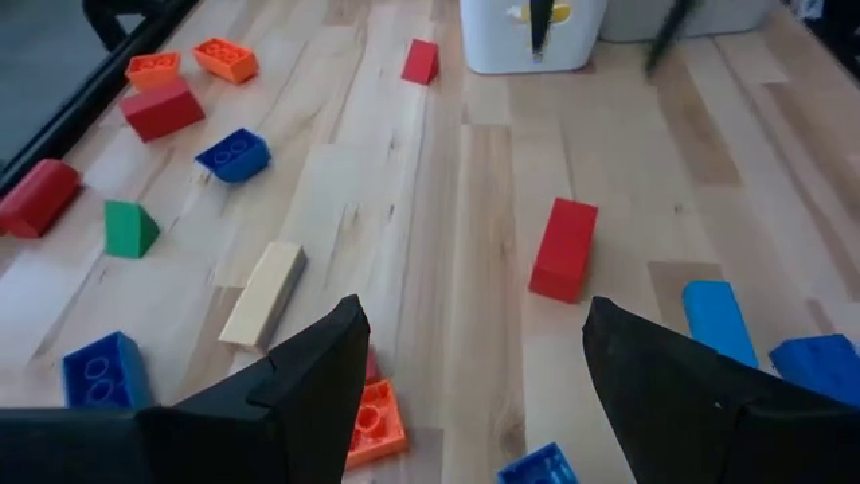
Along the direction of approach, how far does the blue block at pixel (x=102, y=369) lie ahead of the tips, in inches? 4.3 in.
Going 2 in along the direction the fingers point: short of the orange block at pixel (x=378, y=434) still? Yes.
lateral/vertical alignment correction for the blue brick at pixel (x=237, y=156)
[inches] Left by 6.7 in and up by 0.2 in.
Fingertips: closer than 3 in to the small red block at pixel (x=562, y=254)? No.
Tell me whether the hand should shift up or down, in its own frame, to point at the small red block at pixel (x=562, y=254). Down.
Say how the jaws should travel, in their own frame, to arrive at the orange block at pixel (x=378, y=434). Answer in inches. Left by 1.5 in, down by 4.3 in and forward by 3.0 in.
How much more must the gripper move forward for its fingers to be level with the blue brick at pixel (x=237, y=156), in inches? 10.1 in.
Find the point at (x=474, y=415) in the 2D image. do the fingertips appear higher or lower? Higher.
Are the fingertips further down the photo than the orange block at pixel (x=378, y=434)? No.
